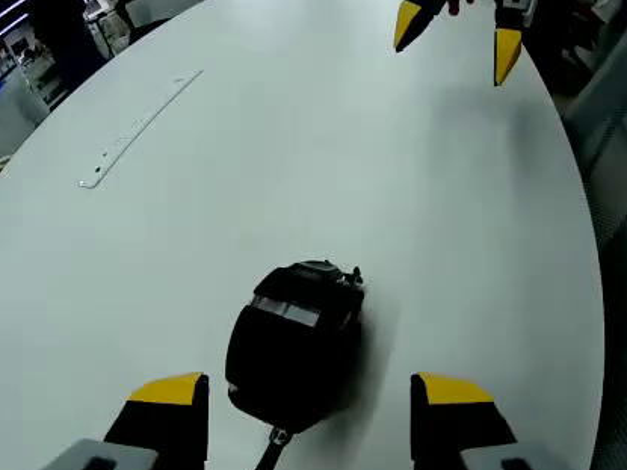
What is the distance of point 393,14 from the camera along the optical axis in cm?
55.1

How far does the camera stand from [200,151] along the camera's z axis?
34.9cm

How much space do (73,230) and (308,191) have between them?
0.996 ft

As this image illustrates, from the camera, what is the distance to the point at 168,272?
257 mm

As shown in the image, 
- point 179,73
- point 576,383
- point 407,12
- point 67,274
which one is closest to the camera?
point 576,383

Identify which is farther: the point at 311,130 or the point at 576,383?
the point at 311,130

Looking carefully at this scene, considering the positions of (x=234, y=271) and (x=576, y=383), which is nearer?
(x=576, y=383)

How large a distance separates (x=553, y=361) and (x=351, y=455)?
5.88 inches

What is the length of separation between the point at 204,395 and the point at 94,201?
1.192 feet

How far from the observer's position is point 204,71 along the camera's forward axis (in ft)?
1.651

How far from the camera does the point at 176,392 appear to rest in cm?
8.7

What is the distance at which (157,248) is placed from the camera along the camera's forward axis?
275 mm

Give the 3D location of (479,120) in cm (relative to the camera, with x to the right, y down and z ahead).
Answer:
(18.5, -12.8, 30.4)

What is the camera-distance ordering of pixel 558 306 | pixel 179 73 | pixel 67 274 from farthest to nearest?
pixel 179 73
pixel 67 274
pixel 558 306

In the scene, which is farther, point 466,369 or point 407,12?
point 407,12

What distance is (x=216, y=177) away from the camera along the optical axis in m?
0.315

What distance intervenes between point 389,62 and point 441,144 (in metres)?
0.200

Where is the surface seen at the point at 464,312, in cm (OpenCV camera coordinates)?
(10.3, 5.3, 19.6)

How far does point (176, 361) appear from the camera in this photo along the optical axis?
20.9cm

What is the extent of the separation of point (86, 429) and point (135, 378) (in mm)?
76

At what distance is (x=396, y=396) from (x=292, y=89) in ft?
1.233

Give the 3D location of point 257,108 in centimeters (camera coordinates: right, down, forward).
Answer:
(-7.2, -16.2, 38.1)

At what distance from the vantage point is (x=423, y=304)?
20.5 centimetres
